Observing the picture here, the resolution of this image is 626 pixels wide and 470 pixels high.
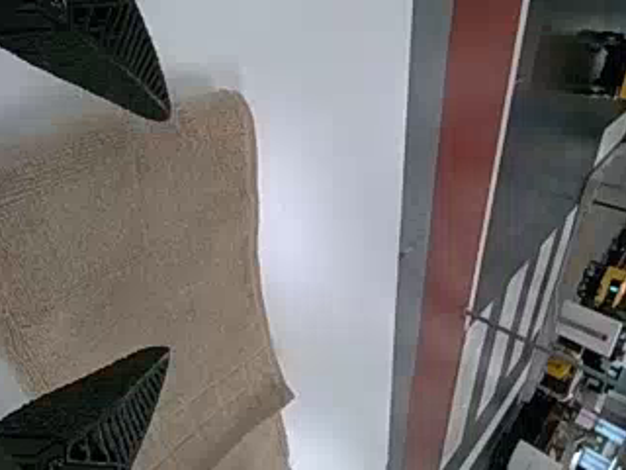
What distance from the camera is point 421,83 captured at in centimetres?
199.6

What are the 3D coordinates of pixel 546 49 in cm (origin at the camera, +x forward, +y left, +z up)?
(301.7, -174.1, 137.9)

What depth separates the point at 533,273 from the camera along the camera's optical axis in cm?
483.6

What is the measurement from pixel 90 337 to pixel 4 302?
0.183 ft

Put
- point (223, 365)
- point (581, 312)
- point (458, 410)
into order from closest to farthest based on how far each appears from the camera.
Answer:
point (223, 365) → point (458, 410) → point (581, 312)

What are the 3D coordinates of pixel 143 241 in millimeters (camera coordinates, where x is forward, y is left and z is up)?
(282, 109, -4)

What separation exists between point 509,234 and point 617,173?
4620 mm

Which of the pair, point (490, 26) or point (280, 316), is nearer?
point (280, 316)

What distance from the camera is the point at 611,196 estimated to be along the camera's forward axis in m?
6.672

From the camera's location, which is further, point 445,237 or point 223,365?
point 445,237

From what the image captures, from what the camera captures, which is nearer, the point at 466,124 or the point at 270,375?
the point at 270,375

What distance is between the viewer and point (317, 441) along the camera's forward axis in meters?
0.582

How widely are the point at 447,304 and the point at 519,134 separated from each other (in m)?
1.427

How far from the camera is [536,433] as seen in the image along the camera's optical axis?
7551mm

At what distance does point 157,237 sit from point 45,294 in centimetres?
7.0

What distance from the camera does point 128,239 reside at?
0.898 ft

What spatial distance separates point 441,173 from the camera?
8.053ft

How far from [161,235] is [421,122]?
2.025 metres

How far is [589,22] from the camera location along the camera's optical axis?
3.539 m

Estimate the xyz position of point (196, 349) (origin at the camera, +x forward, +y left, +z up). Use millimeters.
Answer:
(343, 92, -91)

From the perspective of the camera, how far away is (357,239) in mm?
482

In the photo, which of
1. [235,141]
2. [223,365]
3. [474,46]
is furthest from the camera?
[474,46]

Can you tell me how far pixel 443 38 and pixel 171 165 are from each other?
6.791 ft
